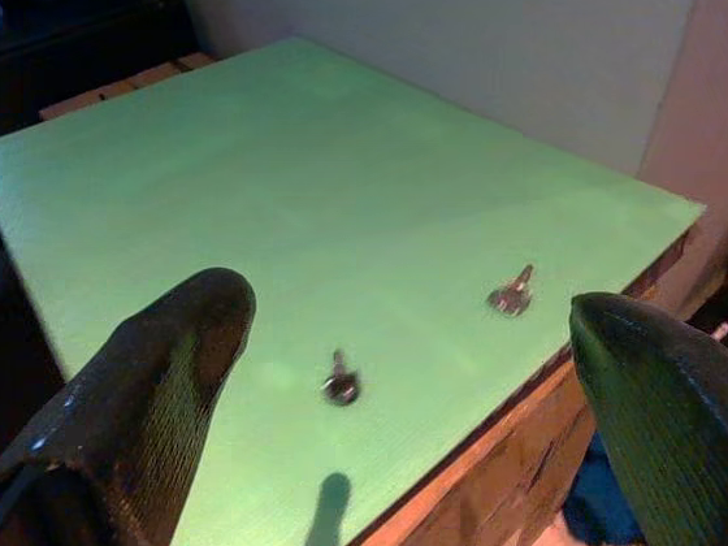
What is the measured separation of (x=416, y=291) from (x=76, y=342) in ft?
0.83

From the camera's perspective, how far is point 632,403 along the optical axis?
8.1 centimetres

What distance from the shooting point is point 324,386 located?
0.34 meters

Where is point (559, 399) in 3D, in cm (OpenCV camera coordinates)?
(14.6, 9.5, 39.3)

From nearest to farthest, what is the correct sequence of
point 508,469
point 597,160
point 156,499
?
1. point 156,499
2. point 508,469
3. point 597,160

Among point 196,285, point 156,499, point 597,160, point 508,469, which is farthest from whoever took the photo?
point 597,160

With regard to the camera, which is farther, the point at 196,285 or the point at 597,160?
the point at 597,160

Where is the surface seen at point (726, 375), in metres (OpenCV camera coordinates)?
(0.047, 0.013, 0.068)

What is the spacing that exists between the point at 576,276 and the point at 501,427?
12.9 centimetres

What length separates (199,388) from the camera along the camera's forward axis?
0.08m

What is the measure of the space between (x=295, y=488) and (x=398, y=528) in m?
0.07

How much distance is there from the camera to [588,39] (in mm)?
421

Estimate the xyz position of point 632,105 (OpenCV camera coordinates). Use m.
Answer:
(0.219, -0.136, 0.423)

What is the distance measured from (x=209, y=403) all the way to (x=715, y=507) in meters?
0.07

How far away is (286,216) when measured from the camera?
0.47 m

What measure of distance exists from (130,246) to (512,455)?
0.35 metres

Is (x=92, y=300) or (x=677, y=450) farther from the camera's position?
(x=92, y=300)

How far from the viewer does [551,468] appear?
517mm

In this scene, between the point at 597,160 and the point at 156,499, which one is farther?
the point at 597,160

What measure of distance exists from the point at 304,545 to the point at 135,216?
33.5cm

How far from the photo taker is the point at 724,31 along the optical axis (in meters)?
0.40

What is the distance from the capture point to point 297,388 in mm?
344

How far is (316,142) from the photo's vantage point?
0.55 metres
